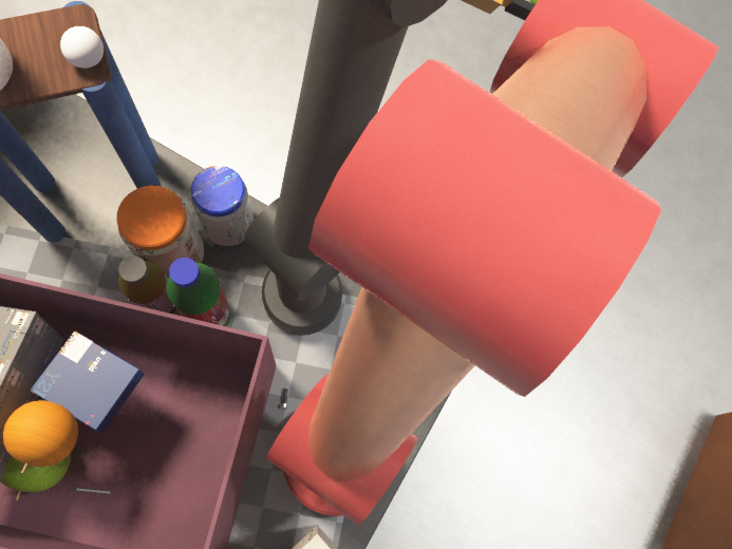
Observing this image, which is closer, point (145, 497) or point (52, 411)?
point (52, 411)

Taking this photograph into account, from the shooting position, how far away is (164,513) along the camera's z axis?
847mm

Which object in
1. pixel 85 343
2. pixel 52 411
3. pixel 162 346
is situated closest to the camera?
pixel 52 411

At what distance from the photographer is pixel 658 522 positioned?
4.998 feet

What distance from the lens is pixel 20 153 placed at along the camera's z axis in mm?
869

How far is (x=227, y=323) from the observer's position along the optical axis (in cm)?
92.1

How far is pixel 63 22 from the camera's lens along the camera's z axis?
0.695m

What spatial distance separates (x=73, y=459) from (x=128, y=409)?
3.33 inches

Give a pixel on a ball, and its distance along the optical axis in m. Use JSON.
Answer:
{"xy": [81, 46], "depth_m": 0.651}

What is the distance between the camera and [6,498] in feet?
2.759

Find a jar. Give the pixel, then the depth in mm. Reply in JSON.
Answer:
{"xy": [158, 227], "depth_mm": 822}

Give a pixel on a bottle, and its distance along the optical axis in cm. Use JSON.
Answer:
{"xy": [198, 292], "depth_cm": 78.1}

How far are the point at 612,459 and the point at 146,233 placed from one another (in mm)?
1185

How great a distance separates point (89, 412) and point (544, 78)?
60.3cm

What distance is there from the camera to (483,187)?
0.270 meters

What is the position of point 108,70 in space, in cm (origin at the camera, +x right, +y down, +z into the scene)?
(-24.5, -19.5, 68.3)

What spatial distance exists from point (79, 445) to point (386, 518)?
79.9cm

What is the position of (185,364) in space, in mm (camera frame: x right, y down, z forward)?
(-230, 115, 903)

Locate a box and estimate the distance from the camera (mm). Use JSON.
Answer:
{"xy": [88, 381], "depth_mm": 769}

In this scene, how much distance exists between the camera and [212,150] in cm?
172.6
